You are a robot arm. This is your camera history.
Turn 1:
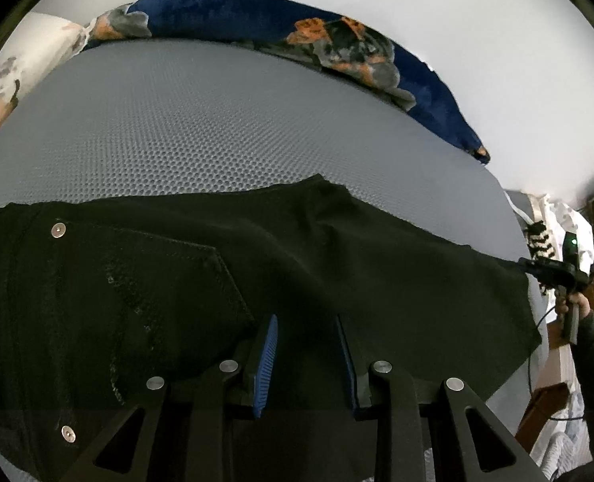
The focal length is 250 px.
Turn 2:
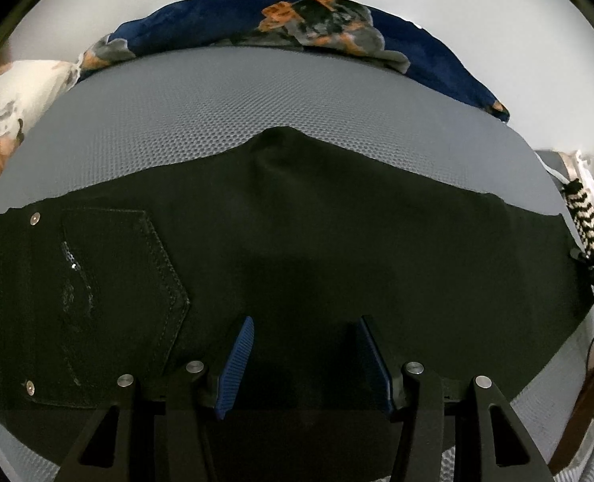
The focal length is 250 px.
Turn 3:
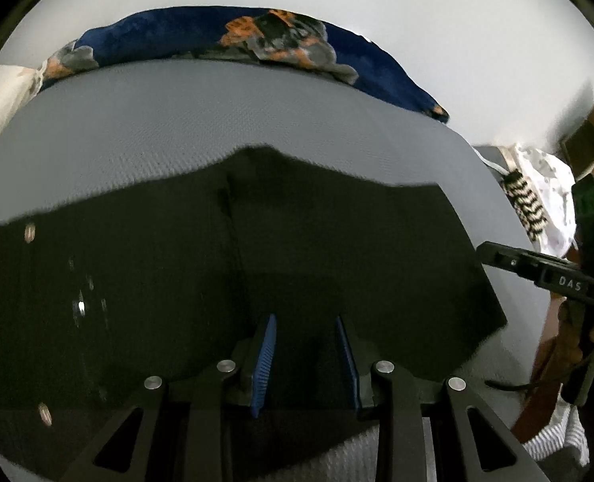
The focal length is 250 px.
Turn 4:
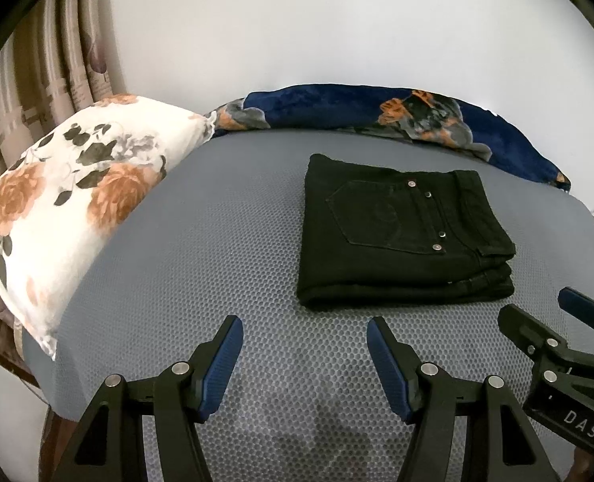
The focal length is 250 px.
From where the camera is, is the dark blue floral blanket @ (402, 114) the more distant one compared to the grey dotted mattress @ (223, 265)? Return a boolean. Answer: true
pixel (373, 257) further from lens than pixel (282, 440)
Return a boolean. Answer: true
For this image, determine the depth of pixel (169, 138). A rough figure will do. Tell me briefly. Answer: 45 cm or so.
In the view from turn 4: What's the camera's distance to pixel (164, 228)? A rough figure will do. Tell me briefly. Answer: 32 cm or so.
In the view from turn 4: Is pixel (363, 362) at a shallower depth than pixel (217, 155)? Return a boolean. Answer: true
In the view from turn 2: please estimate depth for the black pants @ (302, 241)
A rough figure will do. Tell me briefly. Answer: Approximately 14 cm.
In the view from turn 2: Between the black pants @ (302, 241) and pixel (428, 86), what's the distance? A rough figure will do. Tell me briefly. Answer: Roughly 48 cm in a straight line.
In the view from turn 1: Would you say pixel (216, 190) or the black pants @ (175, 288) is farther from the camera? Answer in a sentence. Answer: Pixel (216, 190), it's more distant.
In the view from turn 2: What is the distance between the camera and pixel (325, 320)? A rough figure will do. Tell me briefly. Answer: Around 12 cm.
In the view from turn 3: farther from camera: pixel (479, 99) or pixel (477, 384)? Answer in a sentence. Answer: Pixel (479, 99) is farther.
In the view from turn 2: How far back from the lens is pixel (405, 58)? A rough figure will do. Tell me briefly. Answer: Around 33 cm.
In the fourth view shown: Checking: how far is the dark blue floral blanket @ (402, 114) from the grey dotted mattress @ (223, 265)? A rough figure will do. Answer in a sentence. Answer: It comes to 47 cm.
